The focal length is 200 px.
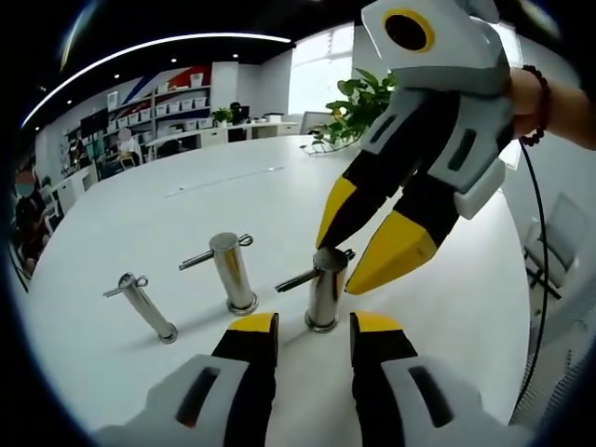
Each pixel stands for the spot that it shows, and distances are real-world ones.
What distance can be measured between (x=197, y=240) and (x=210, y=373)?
19.6 cm

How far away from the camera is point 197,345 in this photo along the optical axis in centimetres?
10.9

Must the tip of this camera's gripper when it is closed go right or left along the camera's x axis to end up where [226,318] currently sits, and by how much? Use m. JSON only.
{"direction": "left", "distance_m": 0.069}

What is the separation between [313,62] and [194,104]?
3.063m

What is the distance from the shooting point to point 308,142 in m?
0.928

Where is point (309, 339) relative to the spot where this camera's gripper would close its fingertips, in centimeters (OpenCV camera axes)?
(-0.4, 2.3, 1.1)

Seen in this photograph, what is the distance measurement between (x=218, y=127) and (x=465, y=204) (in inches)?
140.15

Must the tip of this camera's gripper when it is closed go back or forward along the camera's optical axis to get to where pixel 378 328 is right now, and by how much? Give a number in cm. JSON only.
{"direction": "back", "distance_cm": 3.1}

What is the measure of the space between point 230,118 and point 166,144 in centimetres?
138.3

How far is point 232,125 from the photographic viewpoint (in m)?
2.909

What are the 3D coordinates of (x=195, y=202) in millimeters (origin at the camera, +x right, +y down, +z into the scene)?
(-201, -43, 302)

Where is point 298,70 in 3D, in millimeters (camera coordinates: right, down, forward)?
(-243, -3314, 3204)

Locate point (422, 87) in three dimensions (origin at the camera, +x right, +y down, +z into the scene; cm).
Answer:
(6.9, -8.6, 8.3)

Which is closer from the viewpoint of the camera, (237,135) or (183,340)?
(183,340)

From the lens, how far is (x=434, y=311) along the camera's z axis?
0.143m

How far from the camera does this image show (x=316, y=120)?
6.260 ft

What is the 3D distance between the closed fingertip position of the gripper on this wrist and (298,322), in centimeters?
2.9

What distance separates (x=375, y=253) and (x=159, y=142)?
327.0cm

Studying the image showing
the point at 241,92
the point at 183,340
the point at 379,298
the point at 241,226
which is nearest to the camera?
the point at 183,340

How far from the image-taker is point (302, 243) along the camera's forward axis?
0.733 ft

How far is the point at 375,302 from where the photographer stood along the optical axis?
0.512 feet

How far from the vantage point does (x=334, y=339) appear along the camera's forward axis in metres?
0.127

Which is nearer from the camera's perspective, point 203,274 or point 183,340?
point 183,340

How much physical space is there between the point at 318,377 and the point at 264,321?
2.31 inches

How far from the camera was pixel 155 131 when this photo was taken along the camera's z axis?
318.1 centimetres

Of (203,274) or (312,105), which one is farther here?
(312,105)

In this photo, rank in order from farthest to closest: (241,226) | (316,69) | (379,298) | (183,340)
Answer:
1. (316,69)
2. (241,226)
3. (379,298)
4. (183,340)
